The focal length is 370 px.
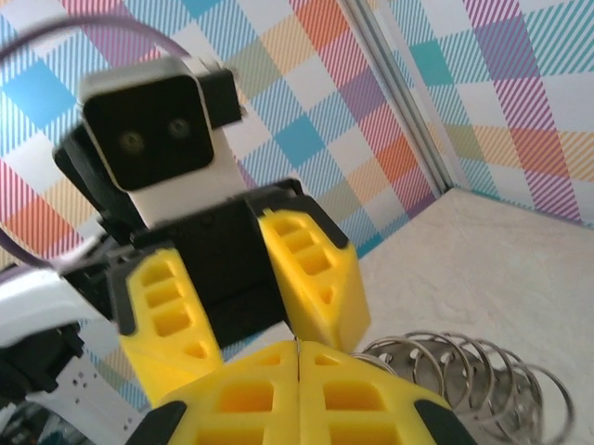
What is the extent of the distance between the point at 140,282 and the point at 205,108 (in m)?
0.07

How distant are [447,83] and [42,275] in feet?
2.28

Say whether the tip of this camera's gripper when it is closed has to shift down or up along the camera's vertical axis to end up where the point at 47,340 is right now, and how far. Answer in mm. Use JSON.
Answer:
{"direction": "down", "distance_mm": 99}

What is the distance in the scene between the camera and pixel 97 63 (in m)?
0.66

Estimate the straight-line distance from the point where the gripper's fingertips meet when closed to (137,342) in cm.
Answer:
4.8

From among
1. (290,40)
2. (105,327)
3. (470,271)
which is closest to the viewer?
(470,271)

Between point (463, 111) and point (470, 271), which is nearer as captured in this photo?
point (470, 271)

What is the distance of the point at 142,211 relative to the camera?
162 mm

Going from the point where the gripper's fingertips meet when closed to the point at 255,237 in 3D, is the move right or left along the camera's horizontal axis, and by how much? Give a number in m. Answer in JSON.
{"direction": "left", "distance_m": 0.018}

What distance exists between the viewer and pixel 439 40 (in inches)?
24.43

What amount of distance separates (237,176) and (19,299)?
26.1 cm

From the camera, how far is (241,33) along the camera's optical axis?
705mm

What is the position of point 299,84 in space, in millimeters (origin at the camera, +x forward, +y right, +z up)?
(761, 14, 291)

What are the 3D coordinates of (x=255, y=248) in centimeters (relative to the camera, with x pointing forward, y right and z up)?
(17.1, -1.7, -1.2)

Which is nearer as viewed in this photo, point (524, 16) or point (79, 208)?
point (524, 16)

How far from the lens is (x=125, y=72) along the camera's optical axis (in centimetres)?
13.4

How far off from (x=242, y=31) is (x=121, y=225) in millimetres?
598

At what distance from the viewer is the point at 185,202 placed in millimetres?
167

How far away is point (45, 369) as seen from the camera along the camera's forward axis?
16.06 inches

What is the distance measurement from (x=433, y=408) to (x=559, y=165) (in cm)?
65.3

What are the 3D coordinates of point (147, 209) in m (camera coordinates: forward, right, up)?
(0.162, -0.065, 0.007)

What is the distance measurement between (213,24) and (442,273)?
24.99 inches

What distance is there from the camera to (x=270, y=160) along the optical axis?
790mm

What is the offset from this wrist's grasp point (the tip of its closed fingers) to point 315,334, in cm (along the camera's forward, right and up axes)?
(2.8, 0.6, -0.1)

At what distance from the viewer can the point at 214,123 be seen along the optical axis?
151mm

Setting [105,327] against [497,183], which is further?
[105,327]

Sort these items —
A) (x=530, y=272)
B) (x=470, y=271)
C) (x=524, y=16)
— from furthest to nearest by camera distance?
1. (x=470, y=271)
2. (x=530, y=272)
3. (x=524, y=16)
